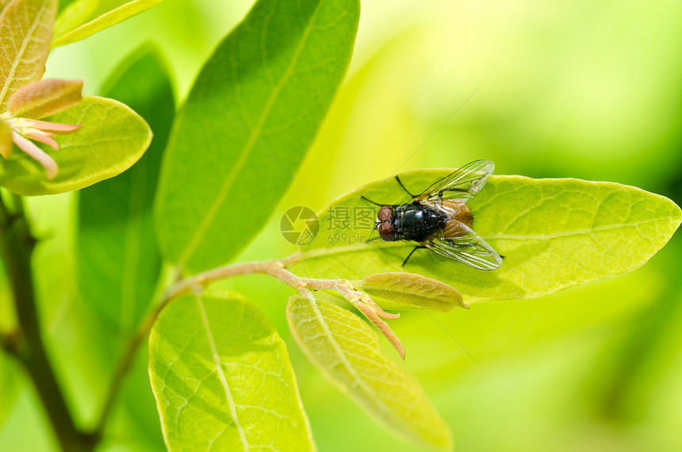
length (the green leaf at (x=125, y=204)) = 0.024 metres
the fly at (x=442, y=217) distance from lens = 0.060 metres
